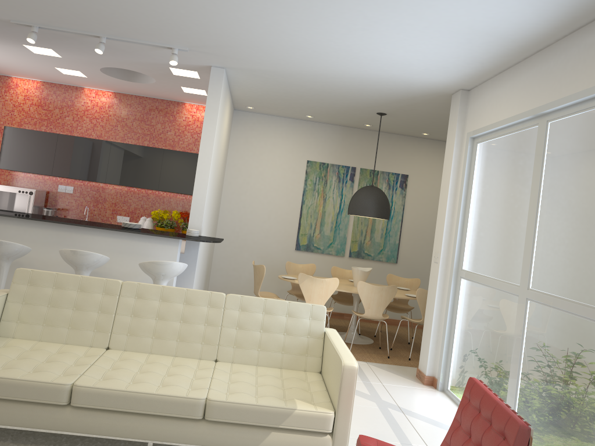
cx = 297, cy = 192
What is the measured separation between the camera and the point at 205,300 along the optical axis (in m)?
3.90

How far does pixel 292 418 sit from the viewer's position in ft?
10.1

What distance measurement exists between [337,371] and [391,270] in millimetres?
5529

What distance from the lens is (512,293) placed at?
4.22 meters

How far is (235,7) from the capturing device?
165 inches

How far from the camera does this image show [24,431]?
3.24 m

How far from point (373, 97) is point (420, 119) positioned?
1246 mm

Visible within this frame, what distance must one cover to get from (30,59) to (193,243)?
354 cm

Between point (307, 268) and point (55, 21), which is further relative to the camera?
point (307, 268)

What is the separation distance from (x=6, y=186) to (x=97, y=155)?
1.39 meters

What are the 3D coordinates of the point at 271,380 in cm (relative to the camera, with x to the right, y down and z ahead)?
(-18, 129, 353)

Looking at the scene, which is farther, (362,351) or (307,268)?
(307,268)

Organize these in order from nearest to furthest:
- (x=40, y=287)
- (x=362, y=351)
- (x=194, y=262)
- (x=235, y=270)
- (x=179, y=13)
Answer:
(x=40, y=287) → (x=179, y=13) → (x=194, y=262) → (x=362, y=351) → (x=235, y=270)

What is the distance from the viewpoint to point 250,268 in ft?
27.7

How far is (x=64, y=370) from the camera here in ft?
10.5

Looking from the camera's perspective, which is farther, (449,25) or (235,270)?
(235,270)

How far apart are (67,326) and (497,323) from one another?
345 centimetres

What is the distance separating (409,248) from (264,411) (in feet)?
19.6

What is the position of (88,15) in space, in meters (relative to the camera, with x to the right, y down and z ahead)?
(-1.98, -1.67, 4.87)

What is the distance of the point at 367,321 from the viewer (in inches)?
336

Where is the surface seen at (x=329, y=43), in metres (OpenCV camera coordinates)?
(0.30, -1.37, 4.71)

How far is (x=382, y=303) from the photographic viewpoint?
639 centimetres

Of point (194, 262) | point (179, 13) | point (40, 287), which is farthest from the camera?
point (194, 262)
